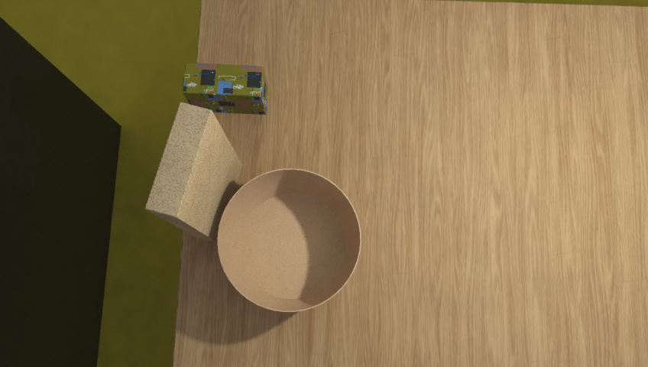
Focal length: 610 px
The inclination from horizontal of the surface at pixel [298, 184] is 75°.
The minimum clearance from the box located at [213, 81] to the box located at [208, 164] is 2.6 inches.
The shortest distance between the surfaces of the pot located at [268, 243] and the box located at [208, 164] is 0.4 inches.
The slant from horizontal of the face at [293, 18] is 0°.
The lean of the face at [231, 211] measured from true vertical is 7°.
